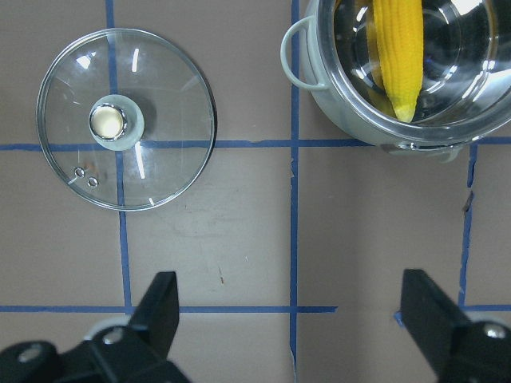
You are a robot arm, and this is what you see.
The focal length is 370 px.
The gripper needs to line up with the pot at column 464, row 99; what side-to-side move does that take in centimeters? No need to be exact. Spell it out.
Twenty-one centimetres to the right.
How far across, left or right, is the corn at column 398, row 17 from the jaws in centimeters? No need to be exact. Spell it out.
Twelve centimetres to the right.
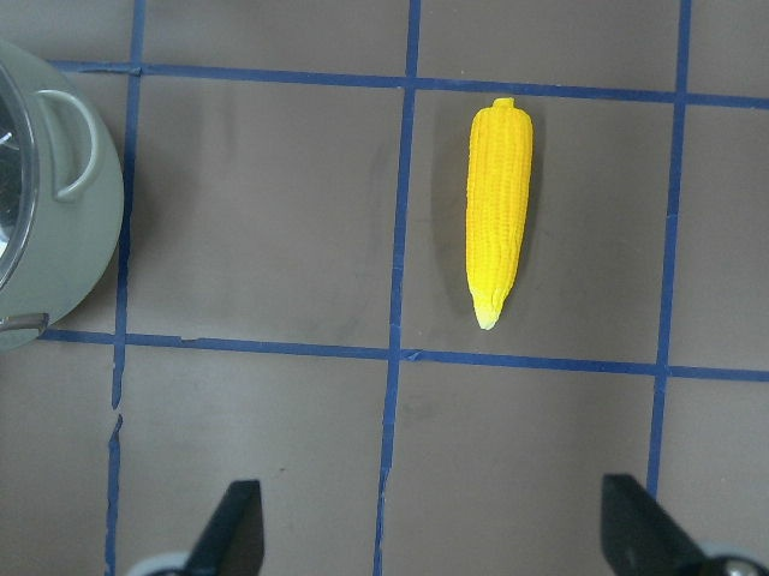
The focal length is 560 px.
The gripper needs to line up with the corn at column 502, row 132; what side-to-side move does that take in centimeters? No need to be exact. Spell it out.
Eight centimetres to the right.
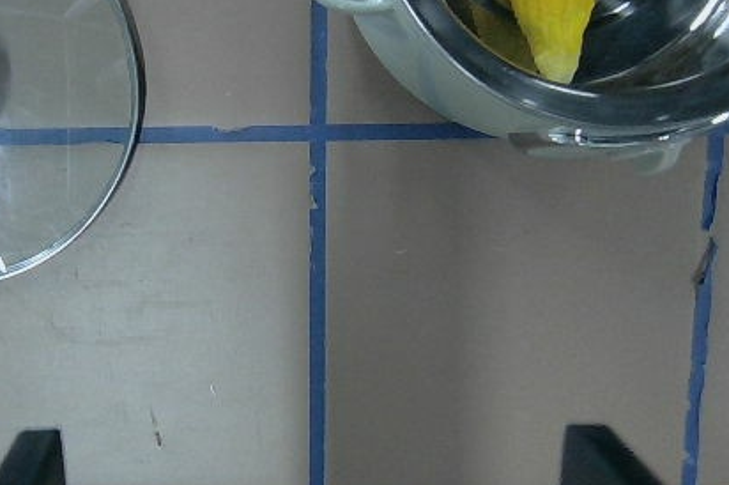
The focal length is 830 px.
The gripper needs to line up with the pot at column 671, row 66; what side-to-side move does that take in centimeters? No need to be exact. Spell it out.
Nineteen centimetres to the right.
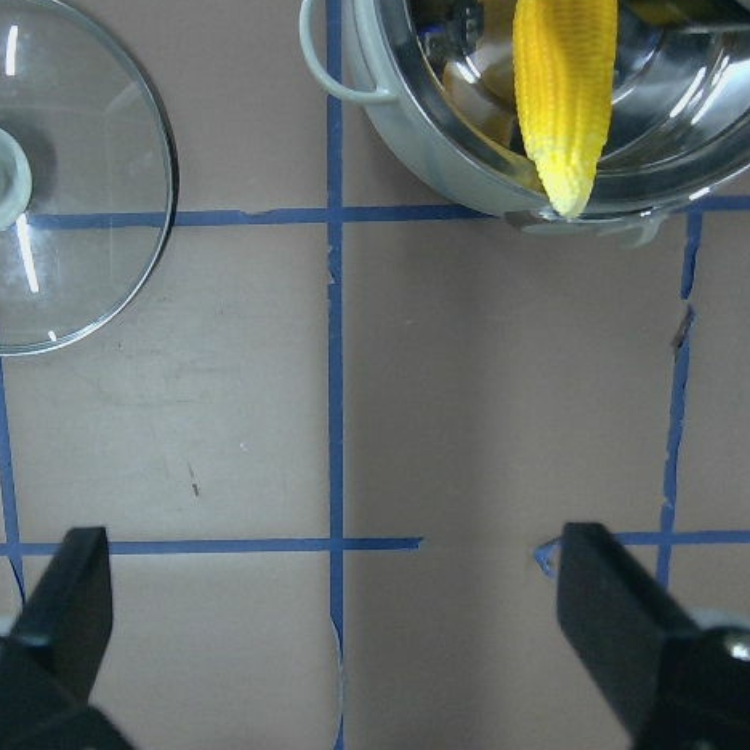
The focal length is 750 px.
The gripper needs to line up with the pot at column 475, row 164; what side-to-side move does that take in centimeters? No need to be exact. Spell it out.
Eight centimetres to the right.
